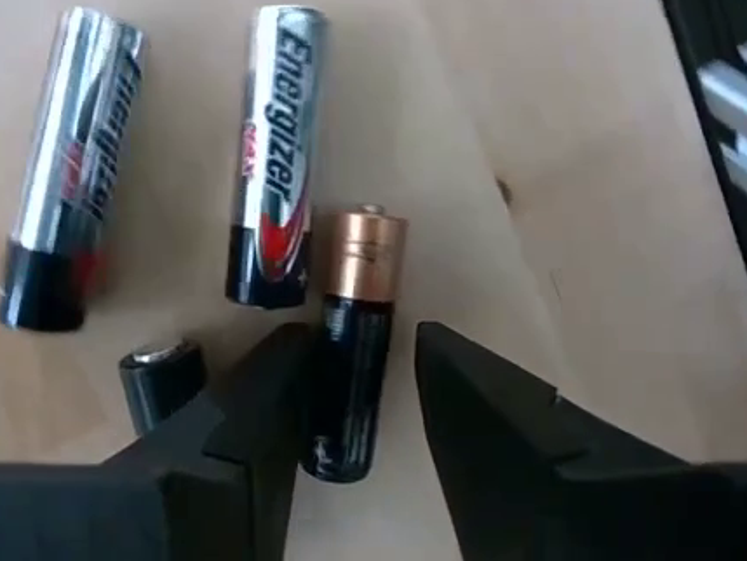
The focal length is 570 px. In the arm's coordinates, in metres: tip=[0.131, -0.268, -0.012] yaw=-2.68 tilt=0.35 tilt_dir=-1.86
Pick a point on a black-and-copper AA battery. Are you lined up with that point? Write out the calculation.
Black-and-copper AA battery: at (368, 232)
Going straight down, the gripper lands at: (367, 350)
Error right in the picture ~ -0.004 m
Error up in the picture ~ 0.023 m
Picture right, in the arm's axes = (cos(yaw), sin(yaw)) = (cos(-2.68), sin(-2.68)) = (-0.895, -0.445)
Picture up, in the arm's axes = (-sin(yaw), cos(yaw)) = (0.445, -0.895)
Move = error right * picture right + error up * picture up = -0.004 * (-0.895, -0.445) + 0.023 * (0.445, -0.895) = (0.014, -0.019) m
Target = tip + move = (0.131, -0.268) + (0.014, -0.019) = (0.145, -0.287) m
Distance to move = sqrt(0.014**2 + (-0.019)**2) = 0.024 m
Lined up (within 0.02 m)? 0.024 >= 0.02, so no
